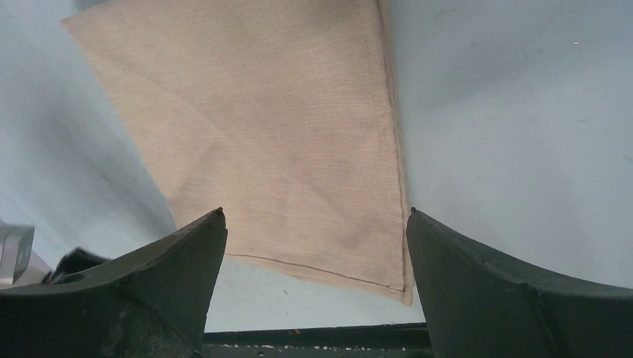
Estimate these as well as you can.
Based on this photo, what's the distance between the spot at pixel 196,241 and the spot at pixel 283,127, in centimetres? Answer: It comes to 13.3 centimetres.
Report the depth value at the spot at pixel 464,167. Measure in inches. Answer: Around 7.4 inches.
